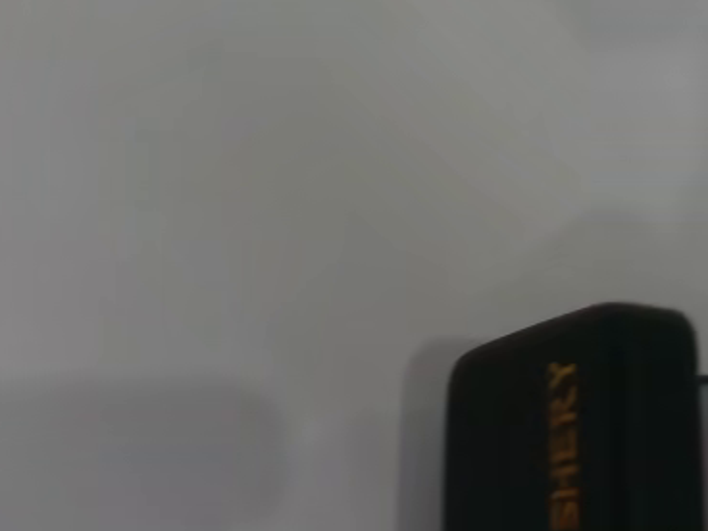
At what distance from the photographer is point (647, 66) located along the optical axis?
0.308 metres

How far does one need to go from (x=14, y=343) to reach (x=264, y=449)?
6.9 centimetres

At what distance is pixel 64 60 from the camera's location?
31.7cm

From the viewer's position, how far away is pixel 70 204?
0.305 m

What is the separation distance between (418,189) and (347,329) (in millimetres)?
42

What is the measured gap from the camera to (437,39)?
0.314m

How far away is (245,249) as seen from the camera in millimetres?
300

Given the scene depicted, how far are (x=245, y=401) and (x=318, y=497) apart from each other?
0.096 ft

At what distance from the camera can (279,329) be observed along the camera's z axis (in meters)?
0.293

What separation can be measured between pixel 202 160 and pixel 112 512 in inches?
3.62

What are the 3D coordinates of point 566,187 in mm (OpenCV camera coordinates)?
(54, -20, 301)

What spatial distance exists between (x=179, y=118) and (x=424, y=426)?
10.4 centimetres

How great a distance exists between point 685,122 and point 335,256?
0.318ft

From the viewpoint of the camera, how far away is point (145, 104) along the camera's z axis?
31.3cm

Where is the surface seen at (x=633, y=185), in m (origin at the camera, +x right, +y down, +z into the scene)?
(0.071, -0.020, 0.301)

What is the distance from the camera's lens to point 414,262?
0.976ft

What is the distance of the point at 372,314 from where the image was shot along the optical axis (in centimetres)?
29.3

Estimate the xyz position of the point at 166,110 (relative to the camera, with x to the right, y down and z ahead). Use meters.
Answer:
(-0.050, -0.042, 0.312)
